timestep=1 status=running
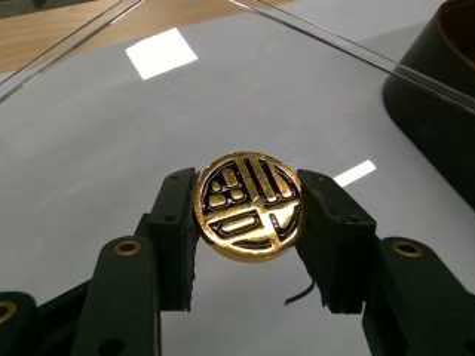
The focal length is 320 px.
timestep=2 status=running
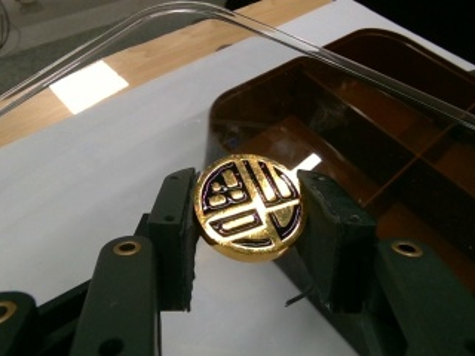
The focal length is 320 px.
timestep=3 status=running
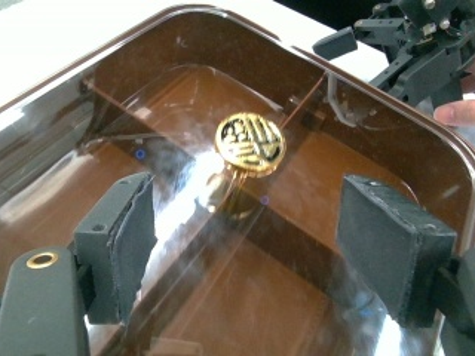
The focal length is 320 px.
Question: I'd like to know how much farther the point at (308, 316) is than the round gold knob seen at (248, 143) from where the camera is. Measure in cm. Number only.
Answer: 4.8

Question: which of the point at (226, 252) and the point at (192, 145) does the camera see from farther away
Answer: point at (192, 145)

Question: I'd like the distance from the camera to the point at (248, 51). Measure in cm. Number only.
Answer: 26.7

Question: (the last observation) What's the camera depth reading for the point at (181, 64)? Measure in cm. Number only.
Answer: 29.2

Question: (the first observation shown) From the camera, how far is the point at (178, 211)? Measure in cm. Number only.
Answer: 7.4

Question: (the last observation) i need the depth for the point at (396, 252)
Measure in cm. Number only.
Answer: 7.6

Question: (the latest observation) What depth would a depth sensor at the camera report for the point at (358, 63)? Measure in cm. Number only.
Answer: 35.5

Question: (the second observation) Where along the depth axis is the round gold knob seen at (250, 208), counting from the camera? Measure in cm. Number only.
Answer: 8.4

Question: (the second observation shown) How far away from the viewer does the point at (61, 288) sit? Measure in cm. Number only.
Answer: 20.9

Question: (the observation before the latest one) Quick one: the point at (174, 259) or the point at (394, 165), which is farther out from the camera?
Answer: point at (394, 165)

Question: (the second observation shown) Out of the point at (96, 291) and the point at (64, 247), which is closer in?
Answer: point at (96, 291)

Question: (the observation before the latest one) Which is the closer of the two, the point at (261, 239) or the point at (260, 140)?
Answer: point at (261, 239)

